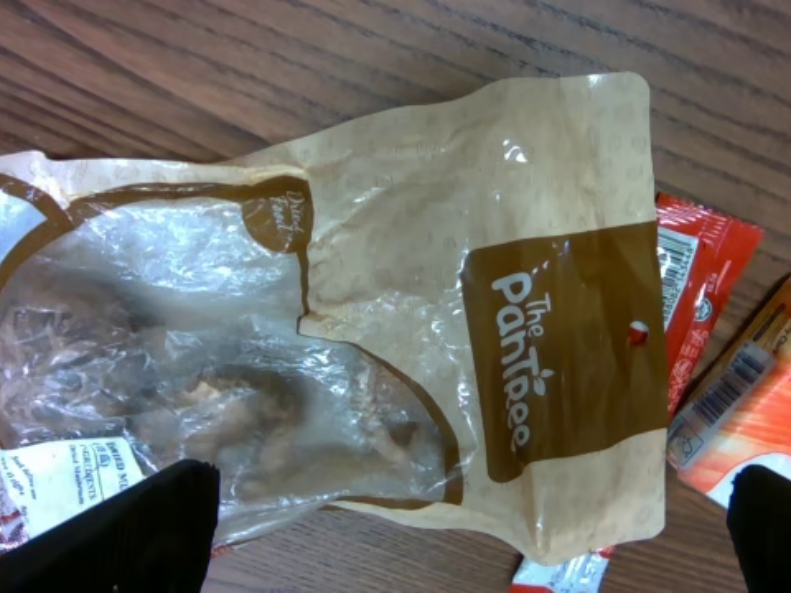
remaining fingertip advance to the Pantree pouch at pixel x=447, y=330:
6 cm.
